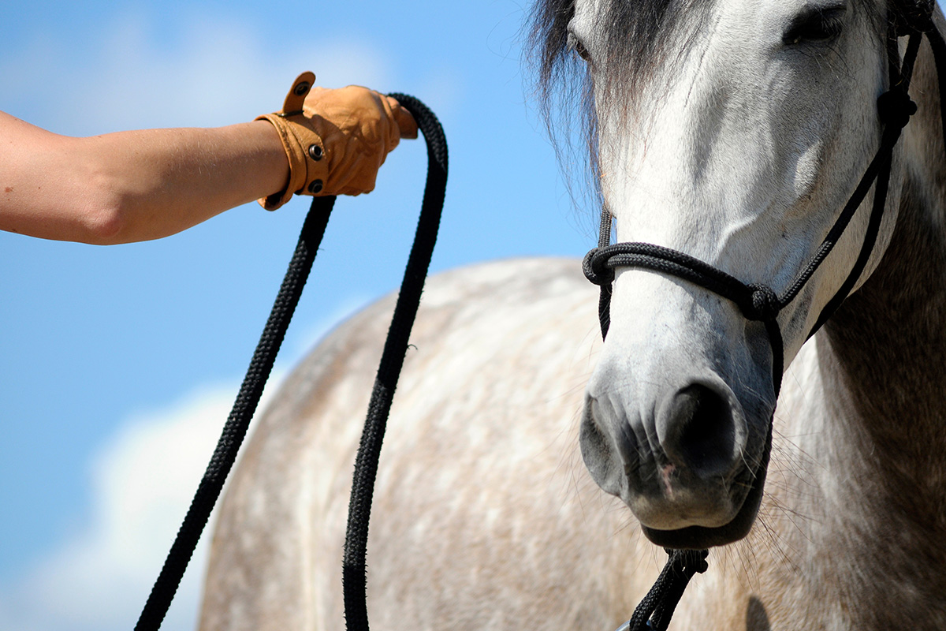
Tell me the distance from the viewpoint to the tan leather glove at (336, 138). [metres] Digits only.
1.129
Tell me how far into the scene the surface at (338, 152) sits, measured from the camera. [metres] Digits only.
1.130
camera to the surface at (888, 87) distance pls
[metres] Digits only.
1.039
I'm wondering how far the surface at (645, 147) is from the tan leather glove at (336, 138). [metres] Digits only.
0.278
